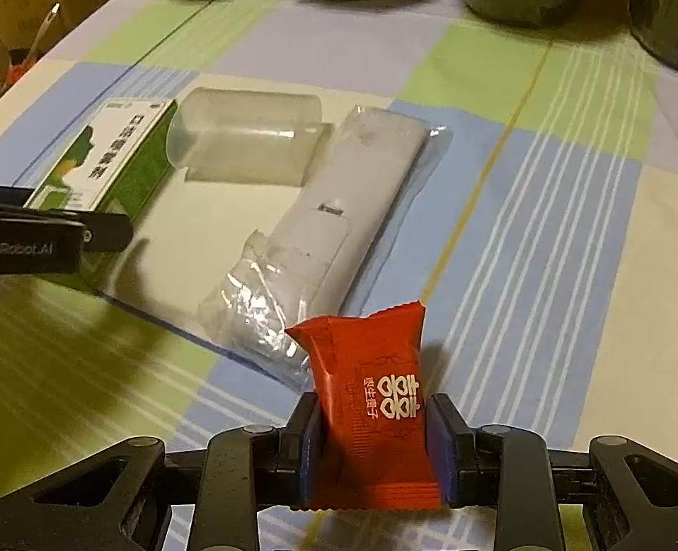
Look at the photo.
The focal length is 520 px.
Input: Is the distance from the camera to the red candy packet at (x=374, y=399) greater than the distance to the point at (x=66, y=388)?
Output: no
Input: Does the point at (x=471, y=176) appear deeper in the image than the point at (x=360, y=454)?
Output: yes
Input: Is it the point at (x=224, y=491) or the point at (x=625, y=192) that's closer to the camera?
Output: point at (x=224, y=491)
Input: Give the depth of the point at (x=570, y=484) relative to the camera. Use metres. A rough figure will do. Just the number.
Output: 0.09
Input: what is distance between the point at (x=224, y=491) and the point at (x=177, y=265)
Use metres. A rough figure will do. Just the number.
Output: 0.19
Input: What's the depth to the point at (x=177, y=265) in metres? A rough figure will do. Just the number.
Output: 0.25
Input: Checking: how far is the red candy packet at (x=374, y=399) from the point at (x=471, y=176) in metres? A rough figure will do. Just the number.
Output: 0.15
